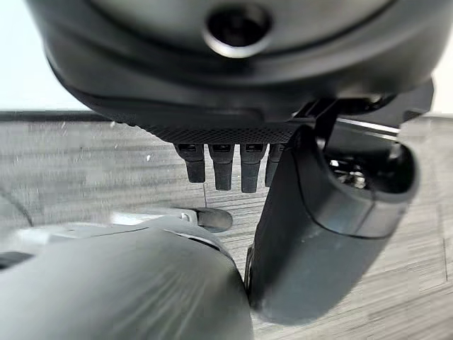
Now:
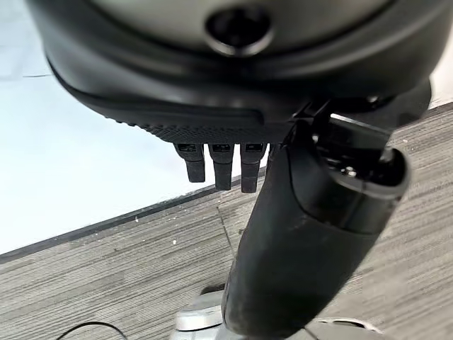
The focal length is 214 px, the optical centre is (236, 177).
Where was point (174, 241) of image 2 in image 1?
[148, 157]
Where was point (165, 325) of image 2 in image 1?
hidden
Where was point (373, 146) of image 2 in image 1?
on the gripper
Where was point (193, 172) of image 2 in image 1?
on the gripper
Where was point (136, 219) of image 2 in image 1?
[114, 125]
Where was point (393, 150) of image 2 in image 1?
on the gripper
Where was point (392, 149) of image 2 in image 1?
on the gripper
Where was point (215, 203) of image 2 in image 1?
hidden
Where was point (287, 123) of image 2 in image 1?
on the gripper
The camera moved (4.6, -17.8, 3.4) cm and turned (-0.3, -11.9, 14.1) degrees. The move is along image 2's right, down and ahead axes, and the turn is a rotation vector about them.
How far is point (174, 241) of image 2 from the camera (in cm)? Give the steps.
Same point in image 1: (148, 157)
Lens distortion: small
Without the rotation = (148, 157) rotated by (0.3, 11.9, -14.1) degrees = (194, 173)
Disparity in y = 173 − 241 = -68 px
Pixels from centre = 173 − 177 = -4 px
Depth = (focal length × move down − pixels from centre × move ahead) / disparity = (214 × (-17.8) − (-4) × 3.4) / (-68) = (-3809.2 − (-13.6)) / (-68) = -3795.6 / (-68) = 55.8 cm
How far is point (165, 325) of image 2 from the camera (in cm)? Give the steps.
Same point in image 1: hidden, so can't triangulate
Estimated depth ≈ 52.8 cm
